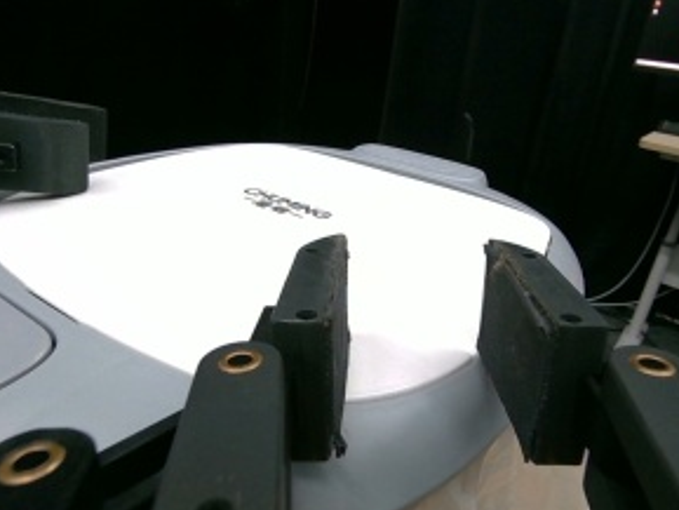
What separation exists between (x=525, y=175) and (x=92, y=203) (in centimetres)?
205.6

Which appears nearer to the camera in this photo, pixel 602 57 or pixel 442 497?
pixel 442 497

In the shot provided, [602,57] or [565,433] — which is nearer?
[565,433]

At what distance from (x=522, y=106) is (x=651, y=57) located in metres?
0.45

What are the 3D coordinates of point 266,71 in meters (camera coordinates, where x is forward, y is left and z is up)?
(1.517, 0.209, 0.535)

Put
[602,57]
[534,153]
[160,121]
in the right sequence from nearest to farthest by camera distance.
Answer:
[160,121], [602,57], [534,153]

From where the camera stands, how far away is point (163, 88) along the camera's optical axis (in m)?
1.29

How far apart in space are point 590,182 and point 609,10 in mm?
596

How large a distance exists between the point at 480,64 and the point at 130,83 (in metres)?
0.95

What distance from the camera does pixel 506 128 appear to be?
178.7 cm

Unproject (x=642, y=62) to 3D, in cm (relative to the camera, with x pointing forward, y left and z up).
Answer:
(148.6, -91.7, 58.4)

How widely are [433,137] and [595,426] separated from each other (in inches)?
59.08

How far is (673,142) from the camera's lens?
1.22m

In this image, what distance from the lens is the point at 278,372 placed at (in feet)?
0.22

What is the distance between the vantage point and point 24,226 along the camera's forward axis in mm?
170

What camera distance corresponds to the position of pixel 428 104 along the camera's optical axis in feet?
4.83

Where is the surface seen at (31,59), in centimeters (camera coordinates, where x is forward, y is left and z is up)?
(103.8, 59.5, 37.9)

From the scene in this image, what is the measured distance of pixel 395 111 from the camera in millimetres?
1475

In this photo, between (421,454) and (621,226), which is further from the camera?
(621,226)

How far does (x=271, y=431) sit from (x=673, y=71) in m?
1.81

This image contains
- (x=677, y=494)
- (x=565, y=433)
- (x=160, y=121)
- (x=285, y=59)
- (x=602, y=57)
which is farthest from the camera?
(x=602, y=57)

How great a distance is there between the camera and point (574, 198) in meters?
1.95

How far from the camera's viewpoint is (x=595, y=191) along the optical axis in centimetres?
188.3
